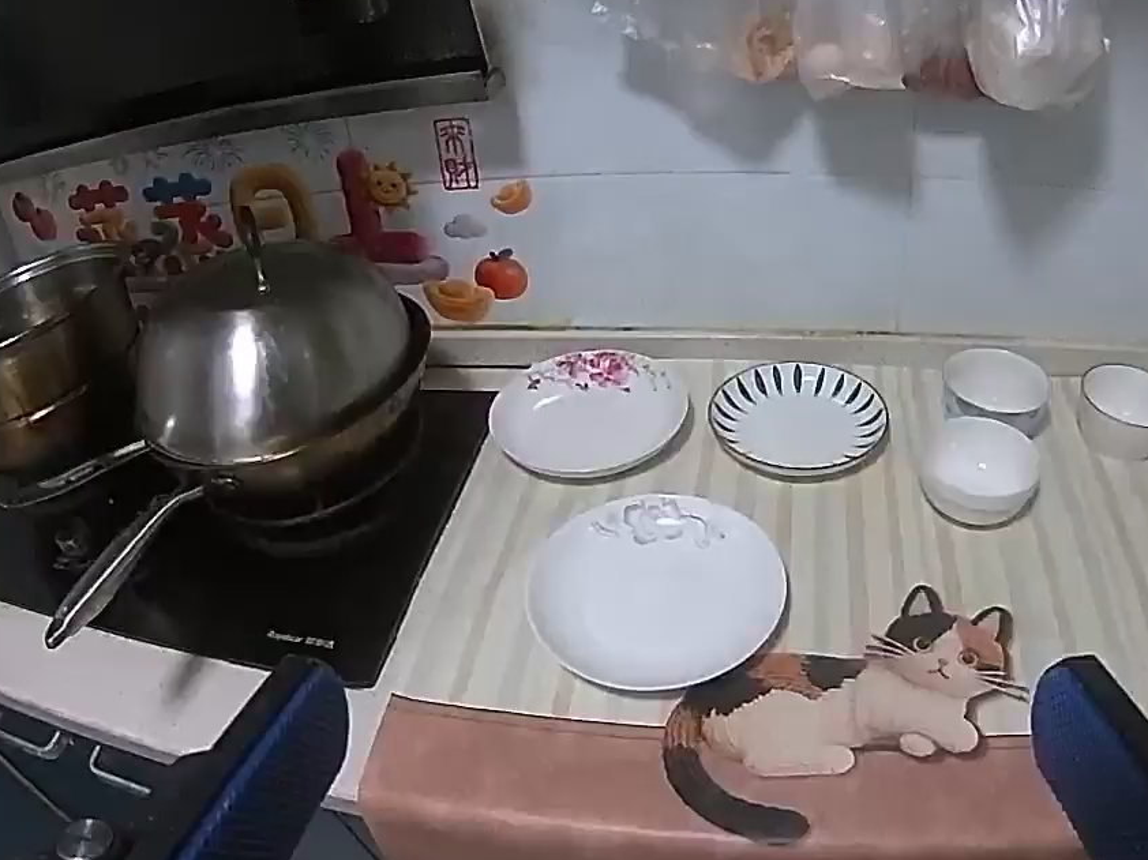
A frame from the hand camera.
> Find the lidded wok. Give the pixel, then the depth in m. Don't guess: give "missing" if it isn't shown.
(280, 379), 0.613m
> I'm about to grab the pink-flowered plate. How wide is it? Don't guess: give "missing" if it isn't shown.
0.205m.
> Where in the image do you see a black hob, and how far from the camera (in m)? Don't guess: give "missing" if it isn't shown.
(355, 570), 0.696m
